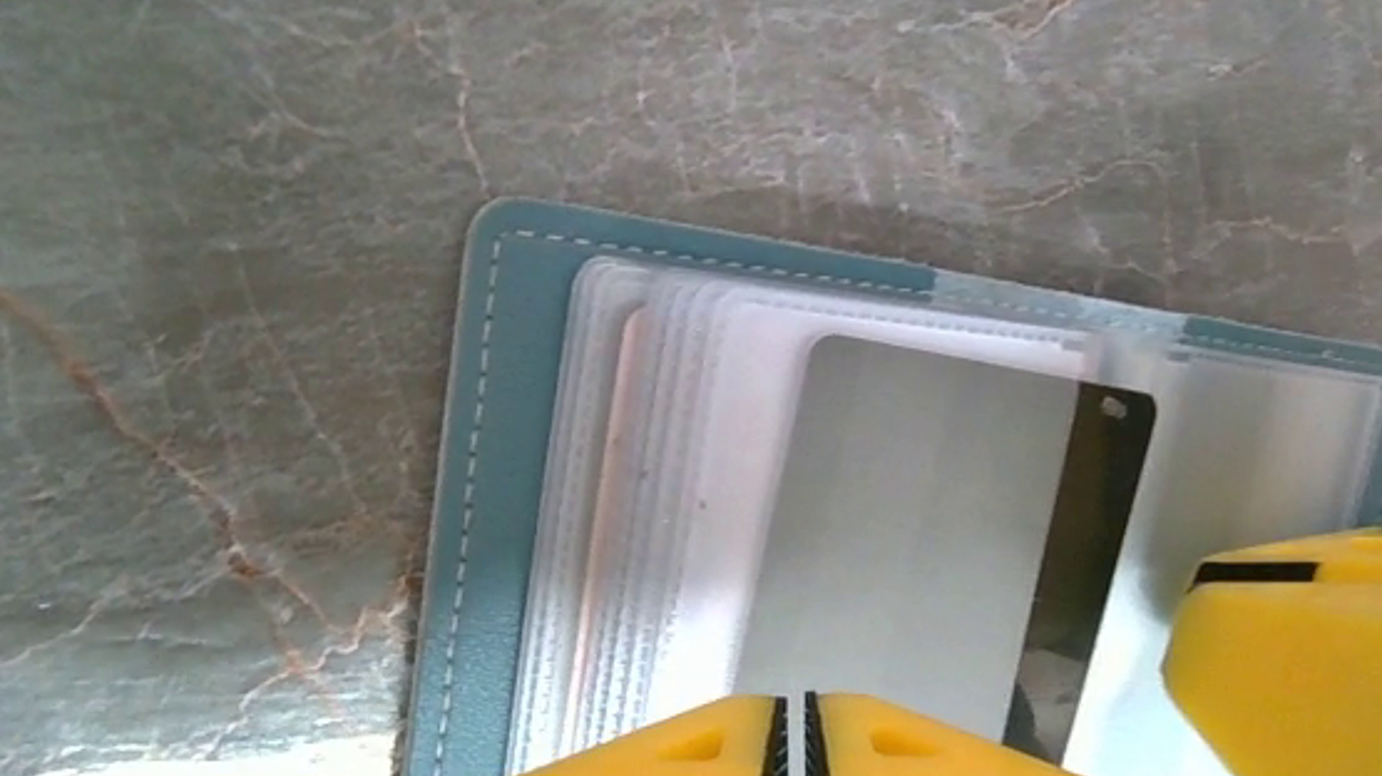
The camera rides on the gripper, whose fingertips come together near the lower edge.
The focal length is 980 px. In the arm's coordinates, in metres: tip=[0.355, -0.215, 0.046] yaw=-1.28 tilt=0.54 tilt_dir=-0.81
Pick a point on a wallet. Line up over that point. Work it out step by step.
Wallet: at (749, 463)
Spot straight below the gripper: (683, 617)
Offset right in the picture ≈ 0.010 m
Offset up in the picture ≈ 0.018 m
Picture right, in the arm's axes = (cos(yaw), sin(yaw)) = (cos(-1.28), sin(-1.28)) = (0.287, -0.958)
Picture up, in the arm's axes = (-sin(yaw), cos(yaw)) = (0.958, 0.287)
Move = offset right × picture right + offset up × picture up = 0.010 × (0.287, -0.958) + 0.018 × (0.958, 0.287) = (0.020, -0.004) m
Target = tip + move = (0.355, -0.215) + (0.020, -0.004) = (0.375, -0.219) m
Distance to move = √(0.020² + (-0.004)²) = 0.02040 m
Lined up to begin with (within 0.02 m)? 0.02040 ≥ 0.02, so no
